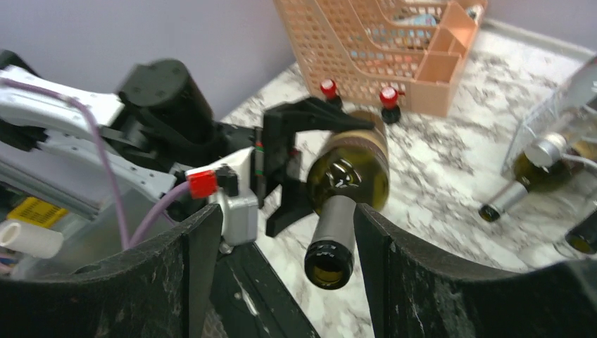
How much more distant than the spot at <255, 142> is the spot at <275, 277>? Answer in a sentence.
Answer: The depth of the spot at <275, 277> exceeds that of the spot at <255, 142> by 27.6 cm.
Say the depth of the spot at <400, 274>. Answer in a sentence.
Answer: The depth of the spot at <400, 274> is 8.2 cm.
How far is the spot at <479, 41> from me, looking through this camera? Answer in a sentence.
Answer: Seen from the camera, the spot at <479, 41> lies at a depth of 69.0 cm.
